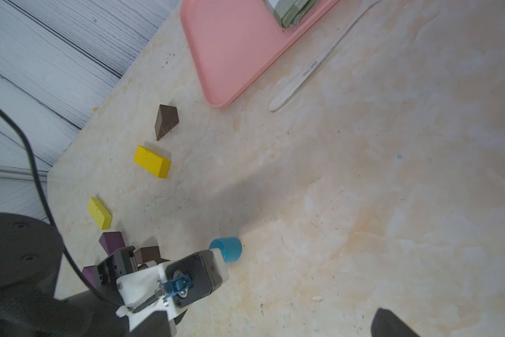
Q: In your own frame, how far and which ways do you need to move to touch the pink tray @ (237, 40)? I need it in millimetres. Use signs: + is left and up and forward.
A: 52, 132, 292
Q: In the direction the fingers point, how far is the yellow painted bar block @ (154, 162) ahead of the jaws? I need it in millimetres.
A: 281
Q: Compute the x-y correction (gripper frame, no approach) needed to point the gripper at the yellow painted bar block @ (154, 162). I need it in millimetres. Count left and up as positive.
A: 203, -32
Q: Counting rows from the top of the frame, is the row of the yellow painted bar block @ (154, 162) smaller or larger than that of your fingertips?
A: smaller
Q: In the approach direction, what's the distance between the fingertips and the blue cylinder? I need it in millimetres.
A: 139
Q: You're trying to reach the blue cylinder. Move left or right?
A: left
